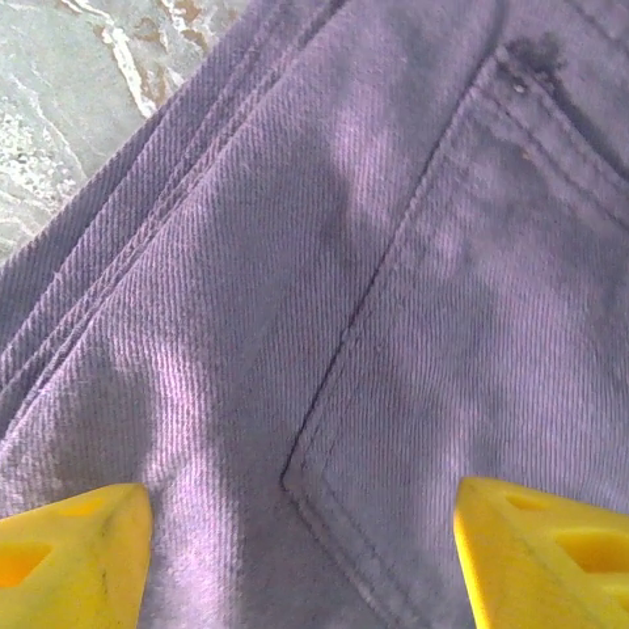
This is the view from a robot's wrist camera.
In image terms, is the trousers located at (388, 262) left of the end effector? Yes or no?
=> No.
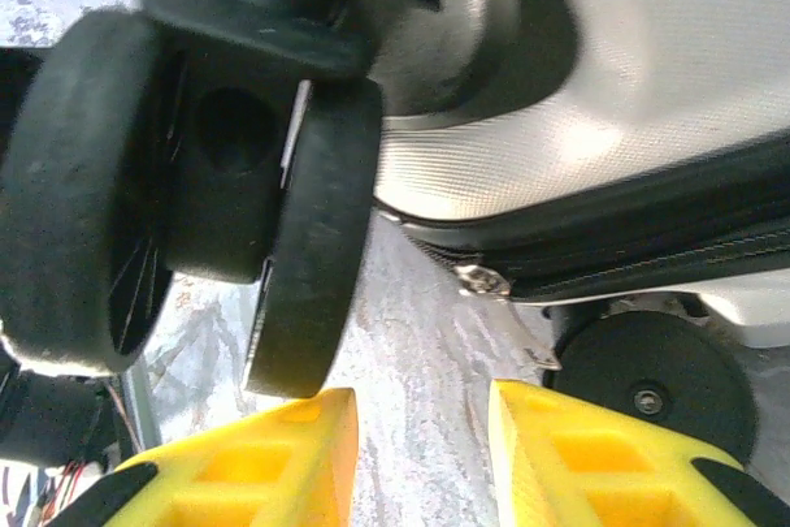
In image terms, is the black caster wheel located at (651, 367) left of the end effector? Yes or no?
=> No.
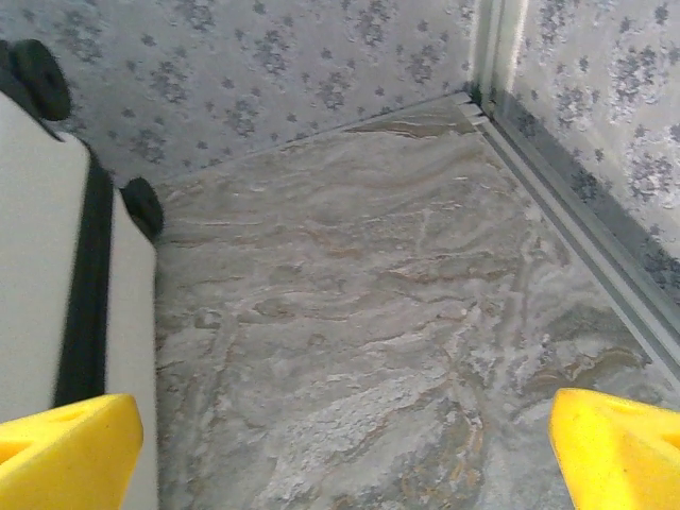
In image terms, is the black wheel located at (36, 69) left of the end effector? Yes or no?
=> Yes.
